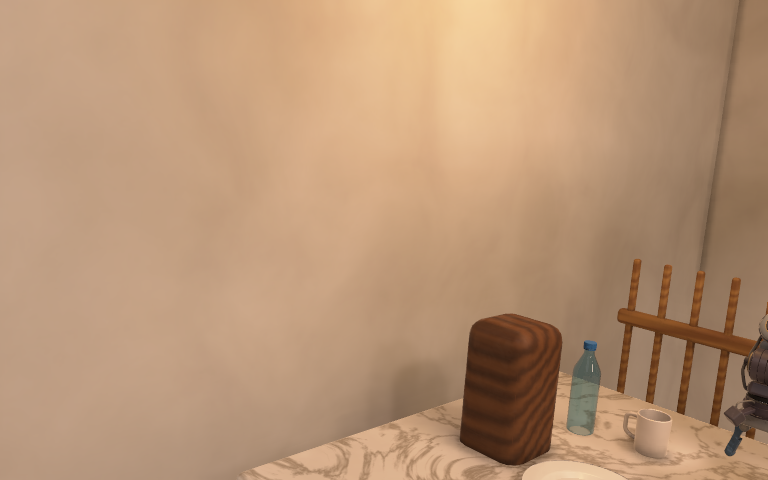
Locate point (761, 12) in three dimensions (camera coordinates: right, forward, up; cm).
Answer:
(179.2, 310.2, 108.0)

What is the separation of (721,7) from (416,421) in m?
2.544

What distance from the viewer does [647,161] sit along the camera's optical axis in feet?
9.165

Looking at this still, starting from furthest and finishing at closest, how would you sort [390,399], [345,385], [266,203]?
[390,399] → [345,385] → [266,203]

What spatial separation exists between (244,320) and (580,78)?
1.517 meters

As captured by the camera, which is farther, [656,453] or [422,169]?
[422,169]

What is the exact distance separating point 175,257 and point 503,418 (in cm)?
81.2

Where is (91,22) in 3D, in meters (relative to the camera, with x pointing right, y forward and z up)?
(-0.542, 1.211, 0.403)

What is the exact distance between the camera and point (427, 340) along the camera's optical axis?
78.92 inches

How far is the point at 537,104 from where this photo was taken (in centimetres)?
219.3

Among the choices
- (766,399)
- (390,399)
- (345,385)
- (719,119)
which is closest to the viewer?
(766,399)

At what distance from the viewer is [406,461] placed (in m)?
1.477

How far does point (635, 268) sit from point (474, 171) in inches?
24.20

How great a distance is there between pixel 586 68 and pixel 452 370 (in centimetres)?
118.5

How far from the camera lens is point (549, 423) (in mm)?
1555

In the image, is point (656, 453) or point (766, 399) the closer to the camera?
point (766, 399)

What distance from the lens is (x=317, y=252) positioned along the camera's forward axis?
1659 millimetres

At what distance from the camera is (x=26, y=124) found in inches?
45.88

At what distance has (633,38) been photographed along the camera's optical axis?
2.549m

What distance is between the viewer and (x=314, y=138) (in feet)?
5.235

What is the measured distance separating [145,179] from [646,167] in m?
2.186

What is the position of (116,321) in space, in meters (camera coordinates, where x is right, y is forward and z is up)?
(-0.546, 1.334, -0.166)

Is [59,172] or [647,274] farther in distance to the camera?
[647,274]
